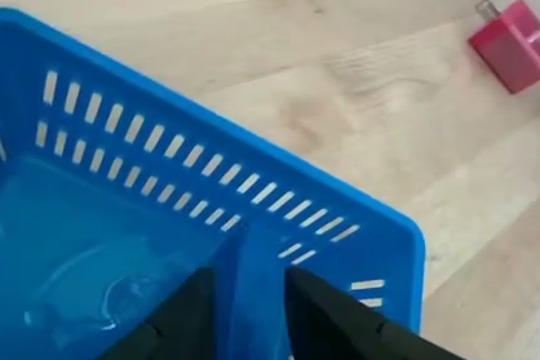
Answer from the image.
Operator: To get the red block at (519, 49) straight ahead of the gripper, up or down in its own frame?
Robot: Up.
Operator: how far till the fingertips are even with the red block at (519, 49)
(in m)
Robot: About 0.222m.
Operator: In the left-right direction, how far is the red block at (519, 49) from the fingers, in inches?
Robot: Right by 8.3in.
